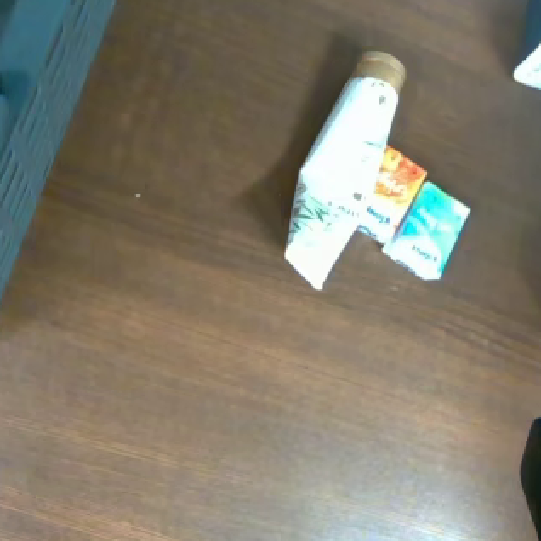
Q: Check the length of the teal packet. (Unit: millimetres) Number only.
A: 77
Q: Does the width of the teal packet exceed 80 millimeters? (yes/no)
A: No
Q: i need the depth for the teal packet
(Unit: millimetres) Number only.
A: 488
